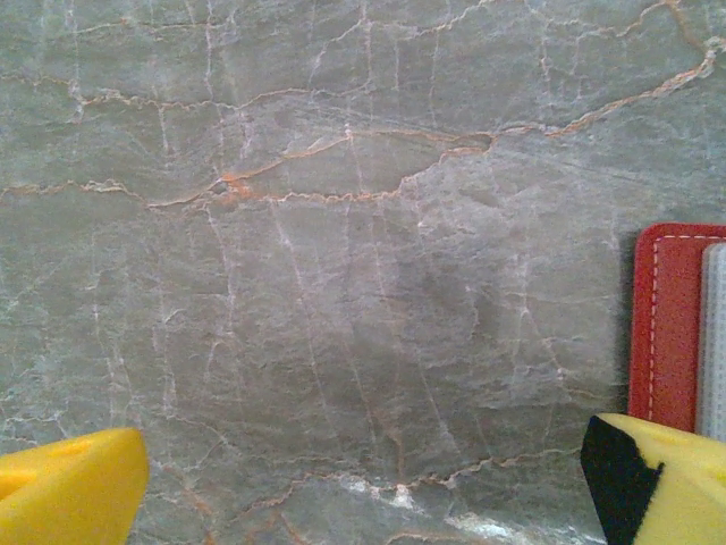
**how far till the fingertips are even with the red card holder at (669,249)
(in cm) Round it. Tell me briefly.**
Roughly 3 centimetres.

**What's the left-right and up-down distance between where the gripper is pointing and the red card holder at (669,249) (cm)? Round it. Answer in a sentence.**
Slide 7 centimetres right and 3 centimetres up.

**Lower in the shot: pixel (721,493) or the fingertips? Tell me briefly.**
Pixel (721,493) is lower in the shot.

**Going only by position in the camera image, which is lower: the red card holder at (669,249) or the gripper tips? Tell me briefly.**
The gripper tips are lower in the camera image.

